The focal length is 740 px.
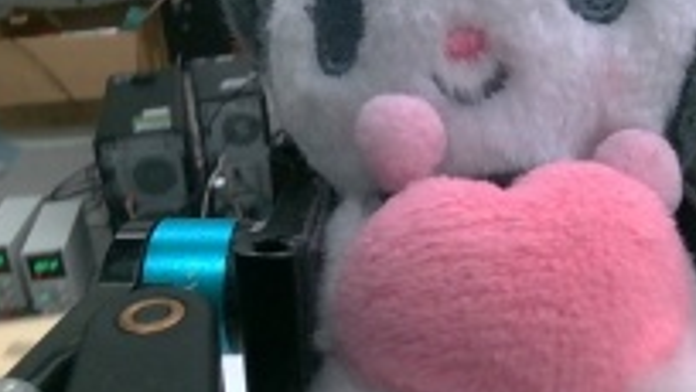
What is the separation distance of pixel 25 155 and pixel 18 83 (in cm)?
23.1

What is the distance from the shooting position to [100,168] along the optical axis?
145.0 centimetres

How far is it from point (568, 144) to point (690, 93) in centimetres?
1.4

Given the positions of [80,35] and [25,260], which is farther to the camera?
[80,35]

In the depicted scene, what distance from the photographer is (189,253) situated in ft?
0.28

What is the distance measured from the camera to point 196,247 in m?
0.09

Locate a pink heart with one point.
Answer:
(520, 294)

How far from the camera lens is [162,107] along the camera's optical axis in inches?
60.43

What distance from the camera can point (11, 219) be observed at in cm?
158.8

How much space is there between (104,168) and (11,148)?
1022 mm

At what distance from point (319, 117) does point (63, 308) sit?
5.137ft

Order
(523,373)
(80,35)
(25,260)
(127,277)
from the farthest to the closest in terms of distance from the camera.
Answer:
(80,35) > (25,260) > (127,277) > (523,373)

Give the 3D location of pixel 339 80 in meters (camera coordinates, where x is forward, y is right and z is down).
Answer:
(0.071, -0.001, -0.011)

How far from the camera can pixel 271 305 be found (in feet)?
0.26

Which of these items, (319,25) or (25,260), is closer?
(319,25)

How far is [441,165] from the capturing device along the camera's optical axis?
0.07 m

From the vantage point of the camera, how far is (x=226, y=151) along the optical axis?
1683mm

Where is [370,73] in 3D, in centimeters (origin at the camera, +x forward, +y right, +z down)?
(6.9, 0.2, -1.1)
